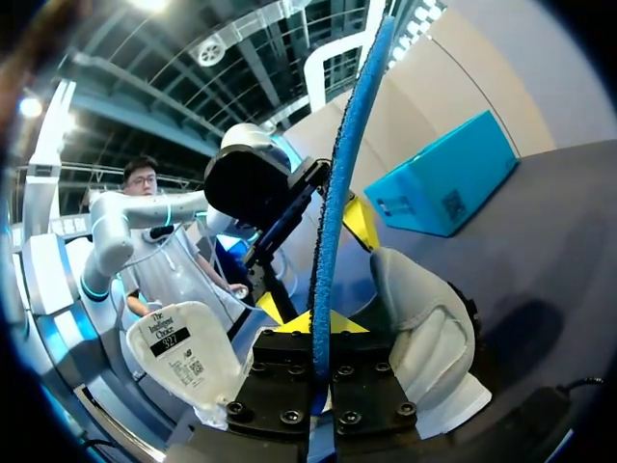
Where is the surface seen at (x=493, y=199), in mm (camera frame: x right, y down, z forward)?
(314, -70, 271)

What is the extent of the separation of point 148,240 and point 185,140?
4.75 m

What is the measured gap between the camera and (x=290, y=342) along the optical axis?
0.07 metres

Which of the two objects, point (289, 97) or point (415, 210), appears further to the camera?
point (289, 97)

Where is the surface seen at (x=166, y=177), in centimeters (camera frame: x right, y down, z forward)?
(-430.5, -163.8, 421.1)

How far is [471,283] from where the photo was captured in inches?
6.96

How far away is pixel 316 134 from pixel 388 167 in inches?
32.07

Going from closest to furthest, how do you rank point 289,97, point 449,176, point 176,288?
point 449,176 < point 176,288 < point 289,97

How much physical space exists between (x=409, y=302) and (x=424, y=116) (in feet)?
8.15

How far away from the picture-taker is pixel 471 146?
276 millimetres

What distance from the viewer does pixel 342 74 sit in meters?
4.51

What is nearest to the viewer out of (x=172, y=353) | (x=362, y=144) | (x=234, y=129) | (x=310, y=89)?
(x=172, y=353)

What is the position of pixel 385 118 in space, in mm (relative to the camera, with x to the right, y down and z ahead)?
(670, -1272, 1830)

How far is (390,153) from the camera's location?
1.89 metres

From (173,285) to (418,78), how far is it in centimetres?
265.7

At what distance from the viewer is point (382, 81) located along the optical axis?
1752 mm

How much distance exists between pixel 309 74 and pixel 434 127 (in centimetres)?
381.5

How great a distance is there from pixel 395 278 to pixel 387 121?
2.25 m

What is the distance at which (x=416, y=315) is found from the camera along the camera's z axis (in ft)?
0.27

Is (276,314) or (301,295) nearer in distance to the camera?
(276,314)

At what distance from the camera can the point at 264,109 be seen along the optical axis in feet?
15.81

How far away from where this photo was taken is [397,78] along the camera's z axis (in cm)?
167.3
